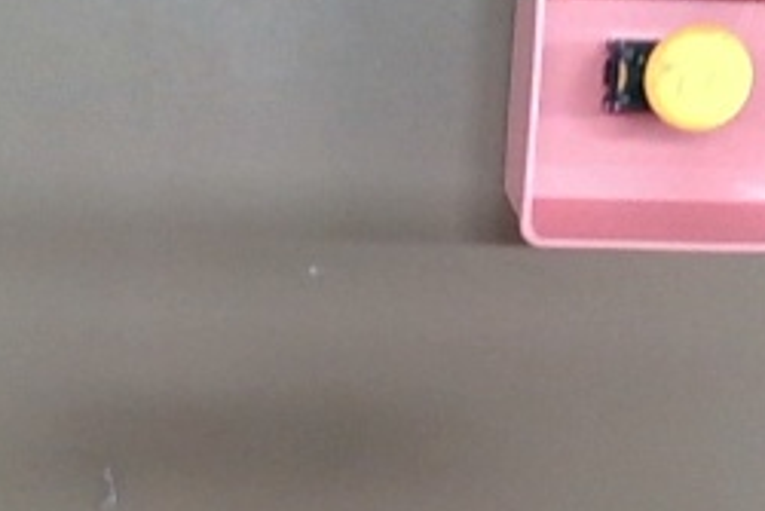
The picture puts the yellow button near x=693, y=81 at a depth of 44 cm.
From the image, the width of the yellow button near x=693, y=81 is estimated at 4 cm.
